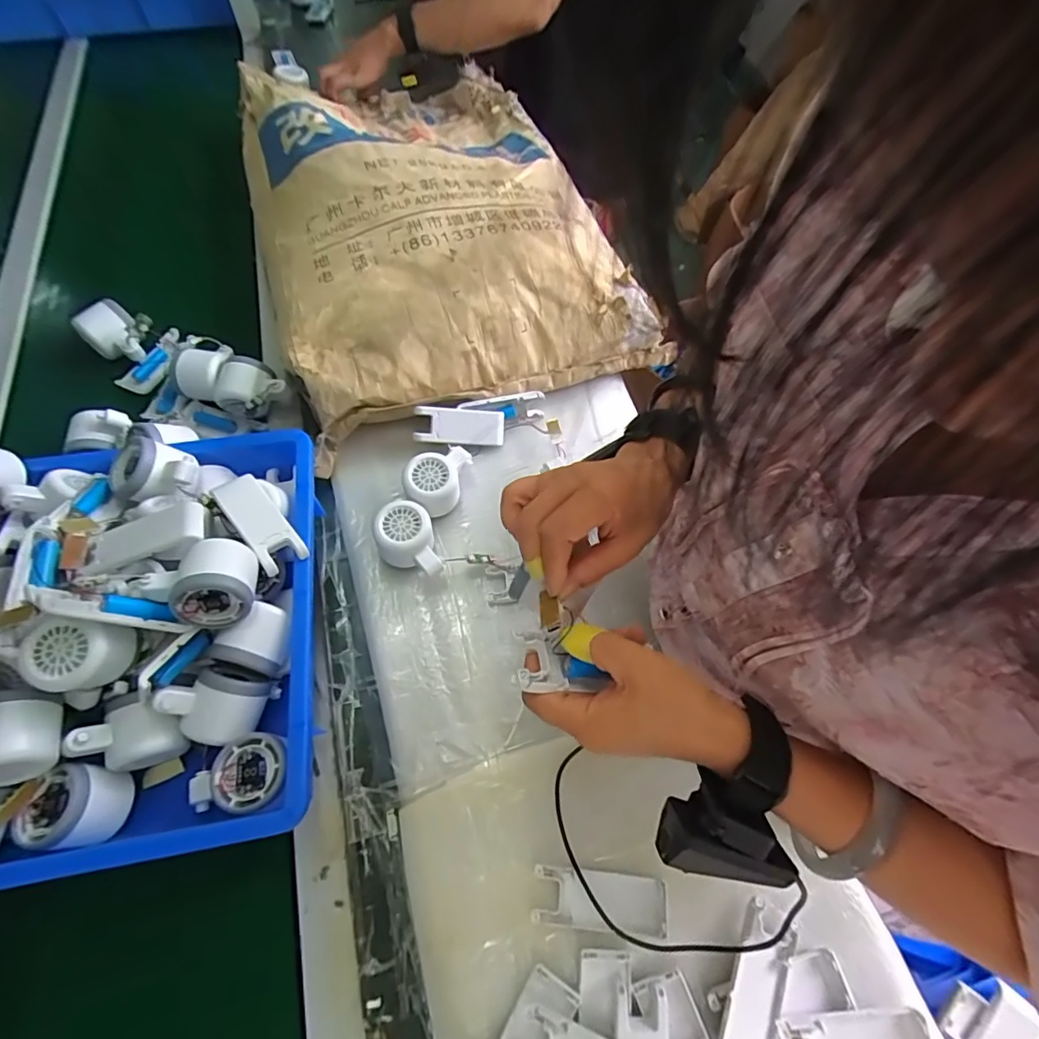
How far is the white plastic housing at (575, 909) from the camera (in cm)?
40.8
